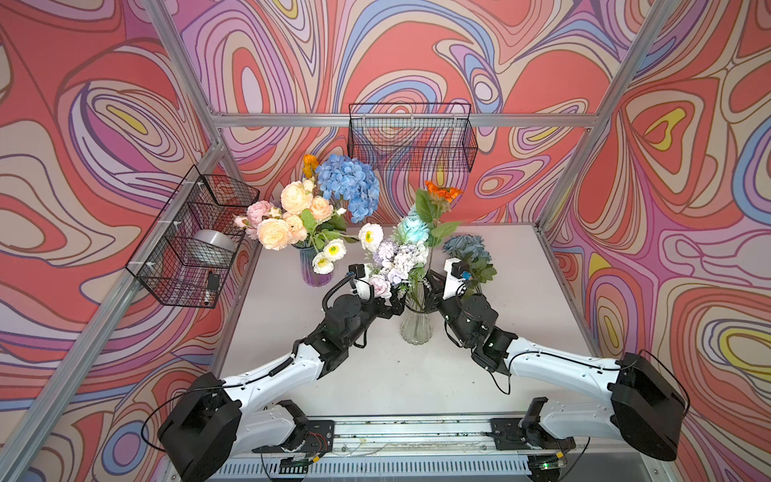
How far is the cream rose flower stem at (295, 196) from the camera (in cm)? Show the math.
Physical size ≈ 8.0 cm
Edges: (288, 182), (302, 210)
Apparent size = √((302 - 288)² + (210 - 182)²) = 31 px
Focal length ≈ 290 px
Distance from the camera = focal length × physical size / apparent size = 290 × 8.0 / 31 = 74.8 cm
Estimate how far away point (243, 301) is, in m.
1.010
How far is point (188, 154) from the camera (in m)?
0.835
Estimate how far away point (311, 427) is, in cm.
75.5
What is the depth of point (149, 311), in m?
0.691
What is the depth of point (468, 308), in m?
0.584
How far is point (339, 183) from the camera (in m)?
0.708
